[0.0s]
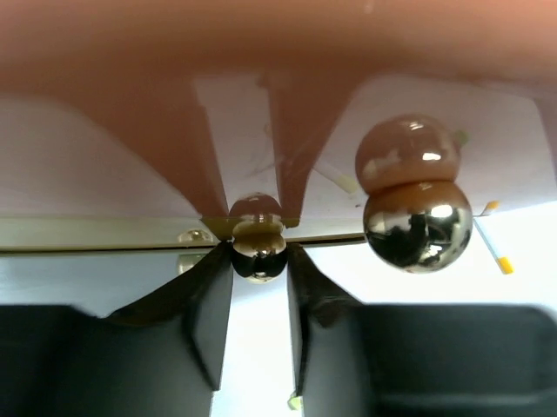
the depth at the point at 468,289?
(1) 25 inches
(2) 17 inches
2
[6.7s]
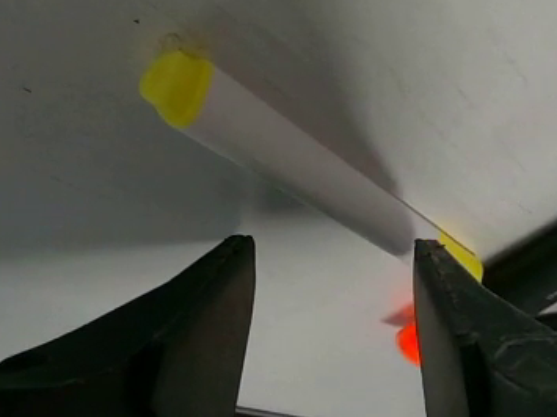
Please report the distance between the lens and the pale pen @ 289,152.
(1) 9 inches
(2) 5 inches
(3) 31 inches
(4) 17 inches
2
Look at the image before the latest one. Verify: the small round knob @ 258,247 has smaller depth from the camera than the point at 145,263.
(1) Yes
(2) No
1
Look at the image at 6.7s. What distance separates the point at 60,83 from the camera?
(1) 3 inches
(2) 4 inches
2
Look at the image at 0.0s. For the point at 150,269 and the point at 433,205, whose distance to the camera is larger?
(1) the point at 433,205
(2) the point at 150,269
2
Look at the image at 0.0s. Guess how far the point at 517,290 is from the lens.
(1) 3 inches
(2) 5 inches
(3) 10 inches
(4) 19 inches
4
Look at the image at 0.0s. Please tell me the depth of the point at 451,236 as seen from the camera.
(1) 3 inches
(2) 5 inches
1
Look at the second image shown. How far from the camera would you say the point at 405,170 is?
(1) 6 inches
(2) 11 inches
1
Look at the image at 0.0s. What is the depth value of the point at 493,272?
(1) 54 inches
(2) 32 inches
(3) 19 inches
3
